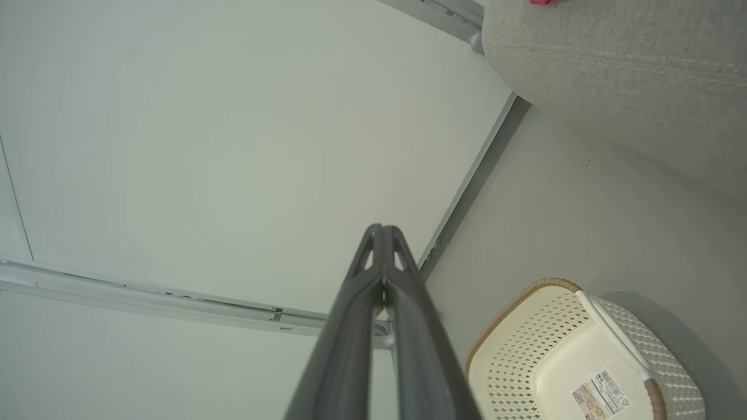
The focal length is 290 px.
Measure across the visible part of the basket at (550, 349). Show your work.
Real span ≈ 27.4 cm
Endpoints: (471, 349), (667, 349)
Span in pixels = 667 − 471 = 196 px
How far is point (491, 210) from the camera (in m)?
0.806
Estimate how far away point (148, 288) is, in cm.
93.3
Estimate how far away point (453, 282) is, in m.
0.898
